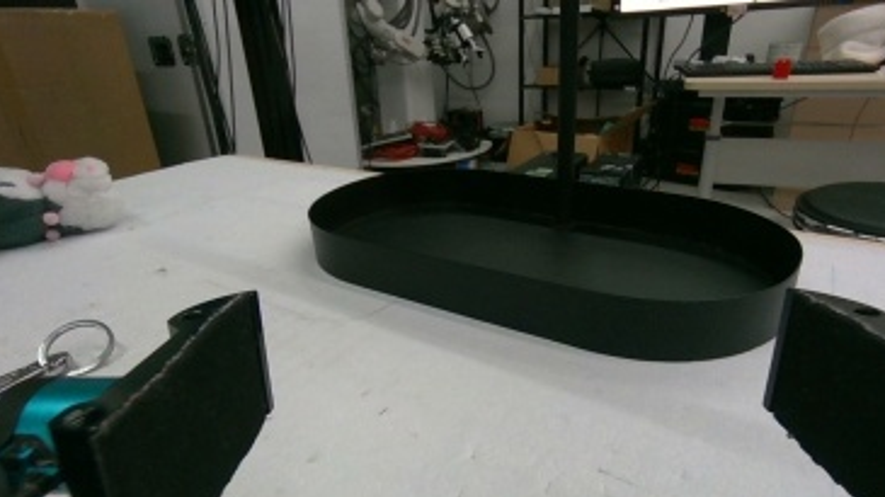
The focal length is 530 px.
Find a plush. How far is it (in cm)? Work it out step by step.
Position in the image: (15, 207)
Endpoints: (29, 174), (36, 241)
Apparent size = √((36 − 29)² + (241 − 174)²) = 67 px
Actual size ≈ 5.0 cm
Depth = focal length × actual size / apparent size = 530 × 5.0 / 67 = 39.6 cm
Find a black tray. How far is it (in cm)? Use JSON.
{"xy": [651, 277], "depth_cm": 29.9}
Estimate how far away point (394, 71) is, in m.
2.962
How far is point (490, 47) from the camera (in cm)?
328.6
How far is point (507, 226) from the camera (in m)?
0.384
